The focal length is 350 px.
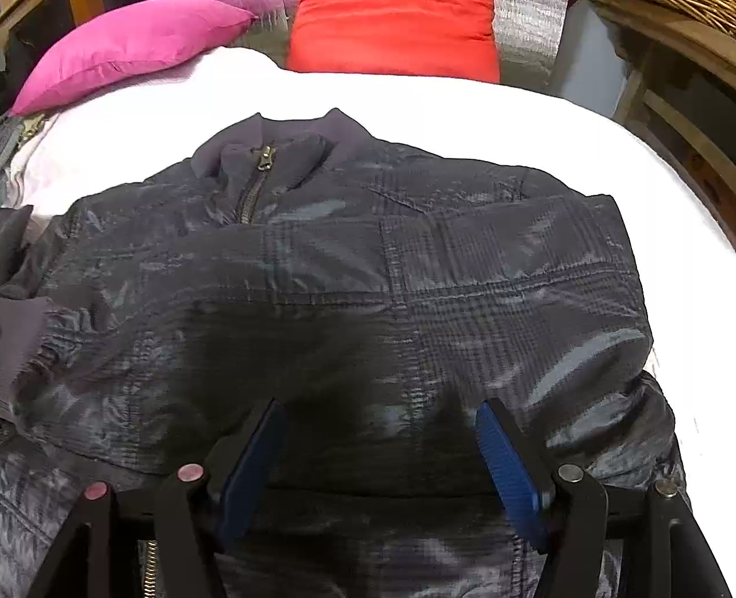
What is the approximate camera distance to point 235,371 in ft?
0.47

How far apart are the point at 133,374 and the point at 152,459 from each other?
0.132 ft

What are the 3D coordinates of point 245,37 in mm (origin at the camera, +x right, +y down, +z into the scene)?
(-305, -649, 660)

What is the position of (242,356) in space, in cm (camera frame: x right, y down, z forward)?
(-5.6, 2.5, 14.9)

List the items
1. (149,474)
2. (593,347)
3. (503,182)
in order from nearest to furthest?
(149,474) → (593,347) → (503,182)

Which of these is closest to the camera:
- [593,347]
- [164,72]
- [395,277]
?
[593,347]

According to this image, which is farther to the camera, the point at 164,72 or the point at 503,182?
the point at 164,72

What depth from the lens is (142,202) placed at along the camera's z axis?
25.4 cm

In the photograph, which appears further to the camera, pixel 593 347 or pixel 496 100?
pixel 496 100

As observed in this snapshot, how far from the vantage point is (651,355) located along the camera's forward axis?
0.593ft

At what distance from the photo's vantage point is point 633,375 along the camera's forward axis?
0.12 meters

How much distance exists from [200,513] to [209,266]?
0.13 meters

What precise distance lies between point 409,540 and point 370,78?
534 mm

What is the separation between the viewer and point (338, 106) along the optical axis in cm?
37.8

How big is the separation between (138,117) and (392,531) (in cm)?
54.7

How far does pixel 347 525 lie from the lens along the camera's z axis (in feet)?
0.39

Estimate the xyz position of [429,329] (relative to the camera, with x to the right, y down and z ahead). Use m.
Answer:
(0.029, 0.015, 0.168)

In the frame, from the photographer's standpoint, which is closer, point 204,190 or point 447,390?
point 447,390

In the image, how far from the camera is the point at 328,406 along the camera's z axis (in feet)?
0.47

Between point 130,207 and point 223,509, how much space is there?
0.945 feet

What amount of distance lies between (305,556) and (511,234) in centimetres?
19.1

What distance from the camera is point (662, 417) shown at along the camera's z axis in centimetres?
10.9

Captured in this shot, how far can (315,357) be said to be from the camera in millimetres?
156
